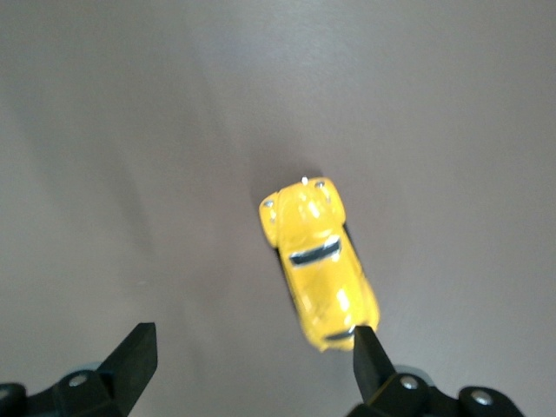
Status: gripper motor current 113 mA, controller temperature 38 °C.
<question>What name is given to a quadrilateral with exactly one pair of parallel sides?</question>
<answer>It is called a trapezoid, or a trapezium in British English.</answer>
<question>Give me the range from the camera to the car @ (318, 265). Reply in plain English.</question>
<answer>18.1 cm from the camera.</answer>
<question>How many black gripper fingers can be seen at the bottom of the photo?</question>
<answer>Two</answer>
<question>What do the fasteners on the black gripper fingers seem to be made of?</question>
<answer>Shiny metal</answer>
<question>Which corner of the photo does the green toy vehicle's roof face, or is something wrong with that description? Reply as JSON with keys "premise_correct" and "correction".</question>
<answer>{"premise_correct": false, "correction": "The toy vehicle is yellow, not green."}</answer>
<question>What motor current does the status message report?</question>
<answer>113 mA</answer>
